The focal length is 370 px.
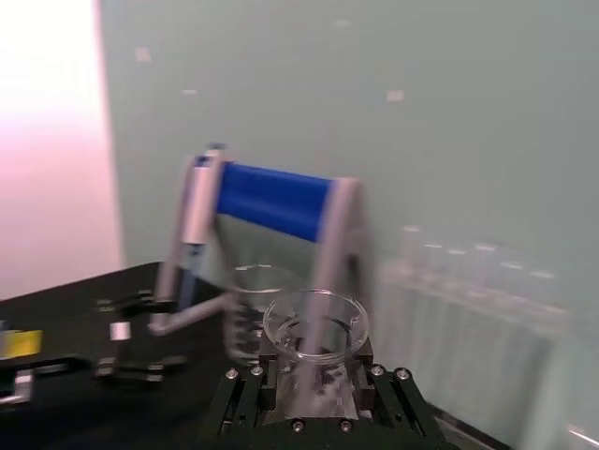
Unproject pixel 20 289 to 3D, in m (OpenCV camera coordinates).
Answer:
(-0.687, 0.158, 0.905)

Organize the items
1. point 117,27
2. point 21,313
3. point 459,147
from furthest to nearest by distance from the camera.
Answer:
1. point 117,27
2. point 21,313
3. point 459,147

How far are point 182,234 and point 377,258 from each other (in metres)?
0.277

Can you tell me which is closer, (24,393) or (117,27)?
(24,393)

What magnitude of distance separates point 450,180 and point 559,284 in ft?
0.457

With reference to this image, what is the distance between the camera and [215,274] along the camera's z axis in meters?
0.735

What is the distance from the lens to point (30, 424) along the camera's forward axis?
1.292 feet

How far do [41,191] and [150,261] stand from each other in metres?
0.301

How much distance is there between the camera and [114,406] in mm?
422

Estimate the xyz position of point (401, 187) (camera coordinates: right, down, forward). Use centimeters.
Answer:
(12.2, -4.3, 42.9)

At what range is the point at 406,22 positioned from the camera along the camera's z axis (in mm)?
386

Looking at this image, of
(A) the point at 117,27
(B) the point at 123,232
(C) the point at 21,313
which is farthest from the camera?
(B) the point at 123,232

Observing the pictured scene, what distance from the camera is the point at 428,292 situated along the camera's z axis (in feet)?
1.194

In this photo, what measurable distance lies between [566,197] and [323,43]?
0.322 m

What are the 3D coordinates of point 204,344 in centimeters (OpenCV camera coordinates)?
(-13.8, 17.7, 54.7)

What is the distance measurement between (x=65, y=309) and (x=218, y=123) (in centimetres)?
41.7

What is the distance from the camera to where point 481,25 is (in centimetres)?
34.0

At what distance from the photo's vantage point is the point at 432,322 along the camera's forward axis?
42.7 cm

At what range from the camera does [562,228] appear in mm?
327

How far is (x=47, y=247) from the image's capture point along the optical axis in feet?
3.001

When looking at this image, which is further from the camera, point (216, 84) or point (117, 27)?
point (117, 27)

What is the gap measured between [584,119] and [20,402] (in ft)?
1.678

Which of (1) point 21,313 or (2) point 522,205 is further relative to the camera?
(1) point 21,313
